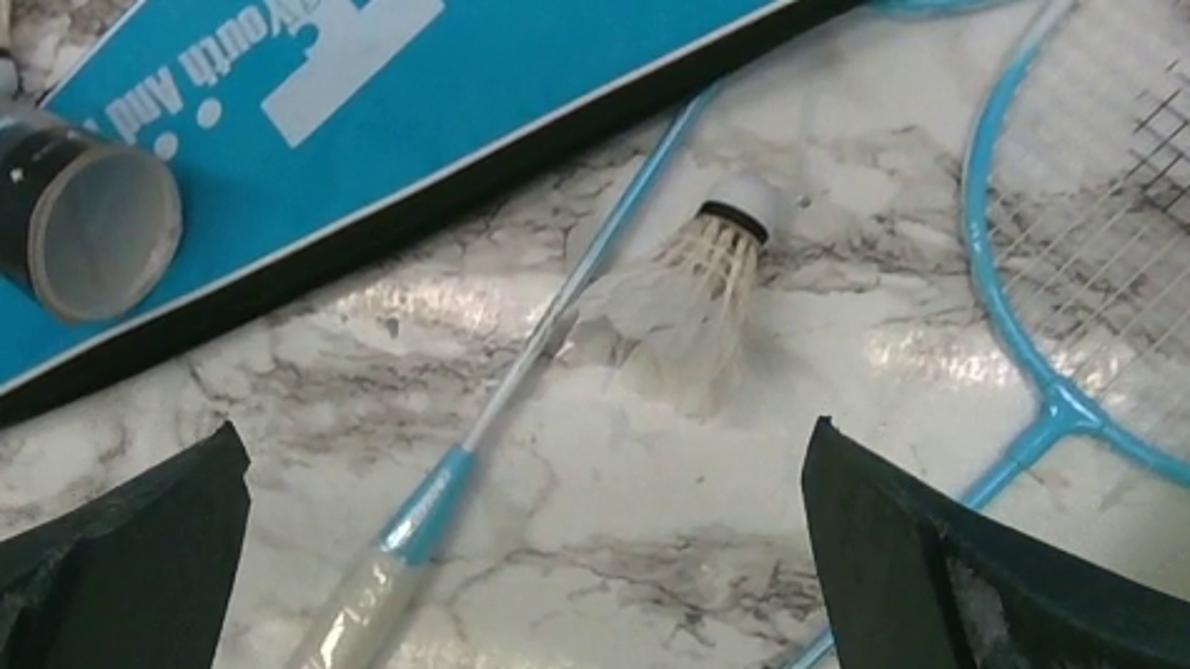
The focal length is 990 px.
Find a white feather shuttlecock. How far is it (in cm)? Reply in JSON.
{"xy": [670, 304], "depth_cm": 31.3}
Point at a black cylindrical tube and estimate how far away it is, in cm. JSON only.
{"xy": [73, 214], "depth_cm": 34.7}
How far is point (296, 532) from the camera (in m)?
0.393
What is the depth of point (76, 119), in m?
0.418
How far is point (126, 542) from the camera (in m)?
0.107
